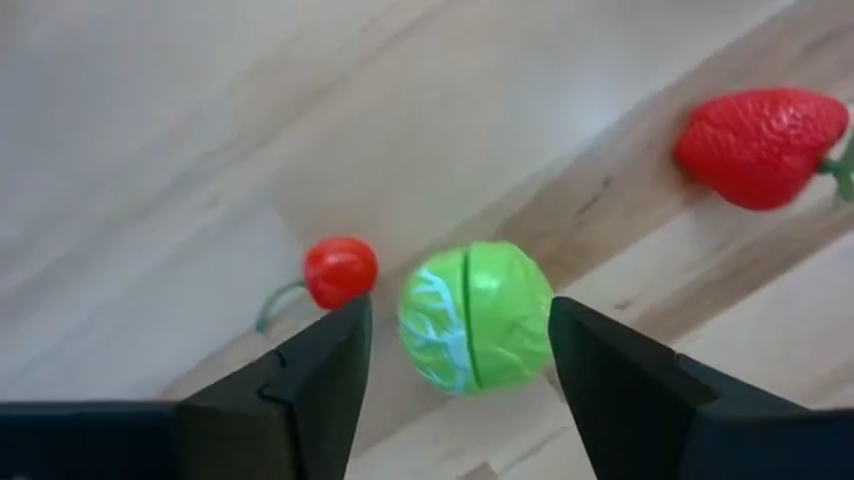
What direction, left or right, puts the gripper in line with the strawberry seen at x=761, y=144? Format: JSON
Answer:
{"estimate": "right"}
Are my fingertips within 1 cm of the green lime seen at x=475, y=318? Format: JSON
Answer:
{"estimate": false}
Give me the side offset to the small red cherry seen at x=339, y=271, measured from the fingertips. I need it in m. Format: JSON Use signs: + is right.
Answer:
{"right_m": -0.04}
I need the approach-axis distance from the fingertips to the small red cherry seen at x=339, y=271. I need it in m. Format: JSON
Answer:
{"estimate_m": 0.04}
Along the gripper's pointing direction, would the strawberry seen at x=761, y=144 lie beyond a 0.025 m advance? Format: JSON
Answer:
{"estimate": true}
